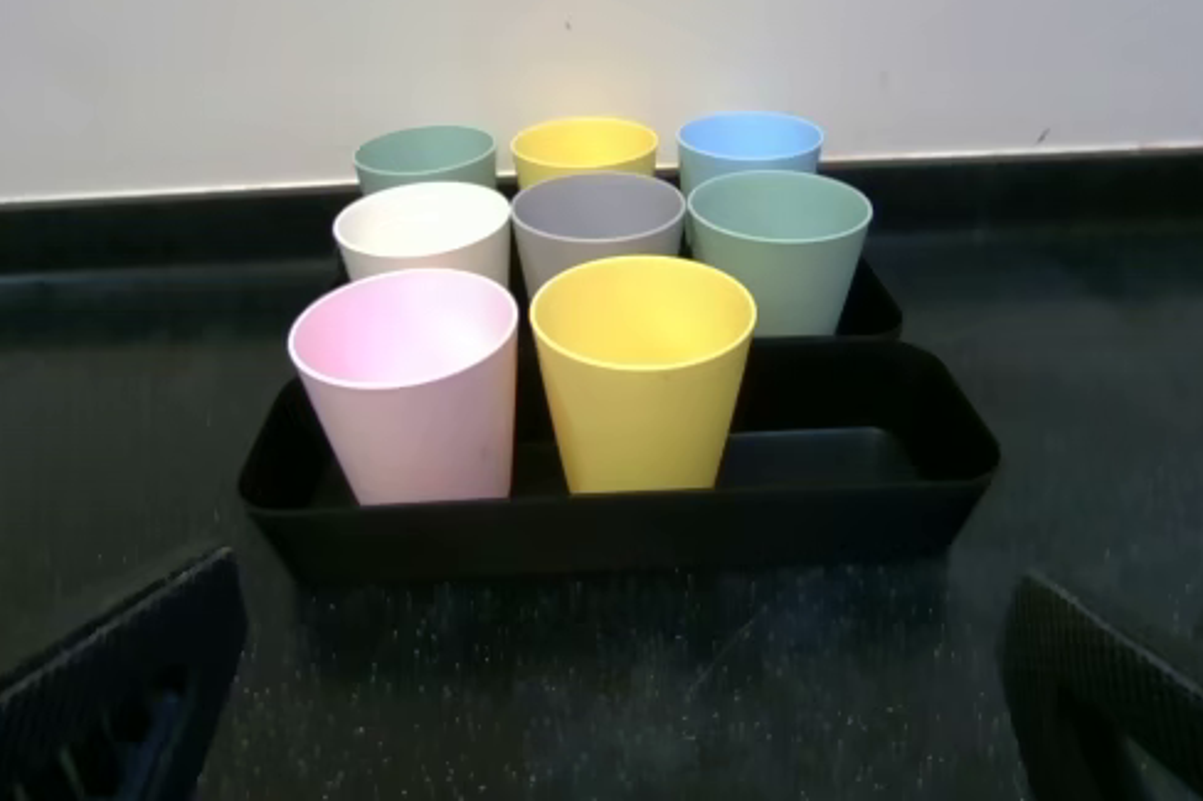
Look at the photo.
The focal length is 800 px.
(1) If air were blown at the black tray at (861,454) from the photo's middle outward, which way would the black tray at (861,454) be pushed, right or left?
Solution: right
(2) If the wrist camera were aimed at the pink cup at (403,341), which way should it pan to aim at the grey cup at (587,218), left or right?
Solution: right
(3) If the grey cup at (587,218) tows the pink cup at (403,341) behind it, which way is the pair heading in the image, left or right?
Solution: right
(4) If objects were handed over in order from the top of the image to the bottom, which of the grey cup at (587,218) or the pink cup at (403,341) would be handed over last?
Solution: the pink cup
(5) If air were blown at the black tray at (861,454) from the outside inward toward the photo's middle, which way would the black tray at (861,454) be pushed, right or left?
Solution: left
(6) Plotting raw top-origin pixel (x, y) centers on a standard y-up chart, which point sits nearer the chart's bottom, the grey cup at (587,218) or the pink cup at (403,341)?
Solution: the grey cup
